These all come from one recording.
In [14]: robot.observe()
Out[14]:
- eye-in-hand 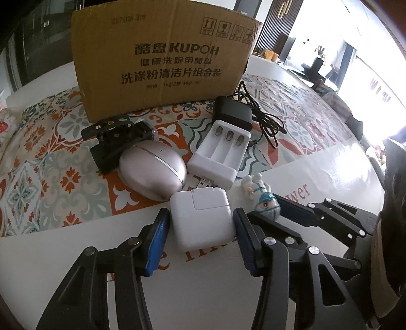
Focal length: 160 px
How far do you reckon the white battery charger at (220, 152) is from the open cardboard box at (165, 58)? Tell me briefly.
Around 5 inches, point to point.
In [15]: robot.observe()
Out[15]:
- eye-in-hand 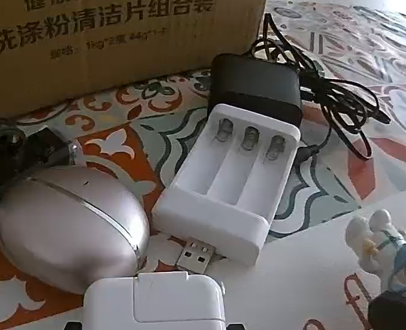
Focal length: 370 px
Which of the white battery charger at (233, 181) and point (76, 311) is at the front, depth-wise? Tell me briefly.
Should be point (76, 311).
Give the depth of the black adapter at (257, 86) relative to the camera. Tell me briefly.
8 inches, roughly.
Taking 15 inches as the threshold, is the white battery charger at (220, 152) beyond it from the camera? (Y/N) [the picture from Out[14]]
N
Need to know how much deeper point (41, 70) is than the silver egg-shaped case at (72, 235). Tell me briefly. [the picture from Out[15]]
Roughly 3 inches farther from the camera.
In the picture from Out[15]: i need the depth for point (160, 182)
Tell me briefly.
Estimated at 7 inches.
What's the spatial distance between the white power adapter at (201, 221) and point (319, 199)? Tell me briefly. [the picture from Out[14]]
Best guess: 7 inches.
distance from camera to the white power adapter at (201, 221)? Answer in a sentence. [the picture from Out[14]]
I'd say 4 inches.
